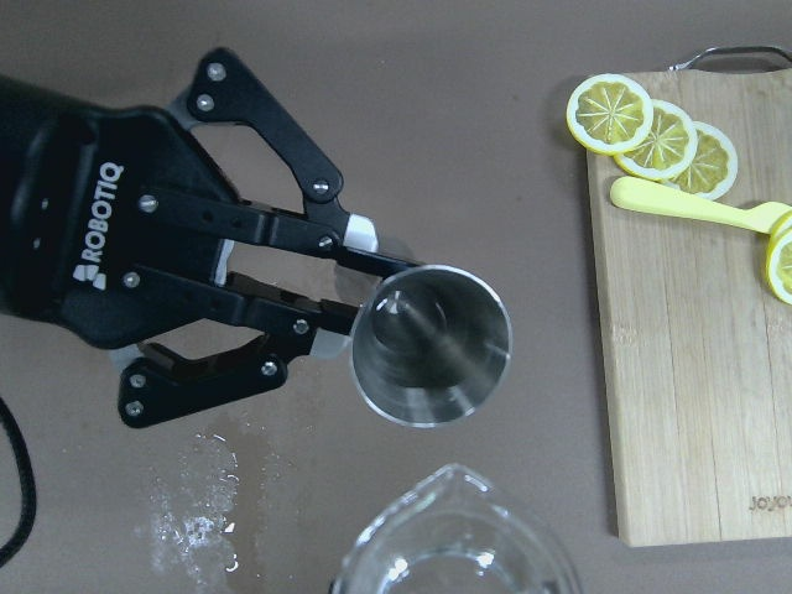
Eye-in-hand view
Is the lemon slice seen at (609, 108) small enough across to fit a 40 millimeters opening?

no

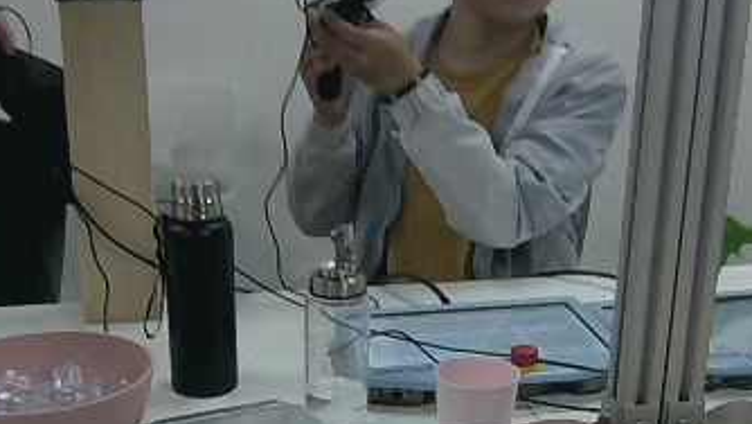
Is the black bottle small enough across to fit a 30 millimeters opening?

no

